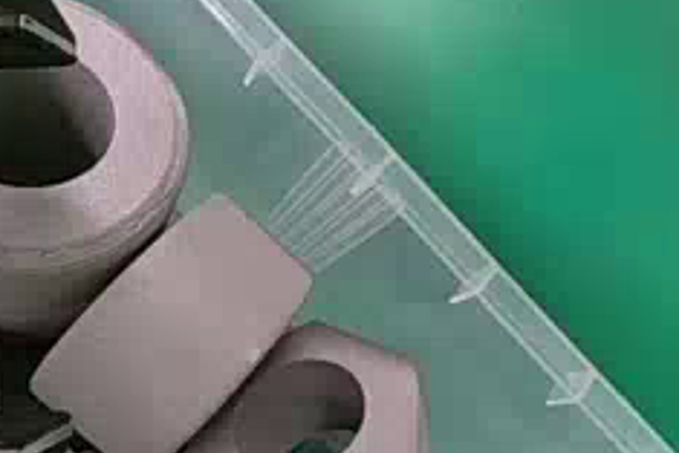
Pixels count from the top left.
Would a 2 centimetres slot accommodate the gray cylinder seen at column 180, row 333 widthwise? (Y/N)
N
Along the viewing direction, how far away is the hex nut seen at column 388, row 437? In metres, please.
around 0.214 metres
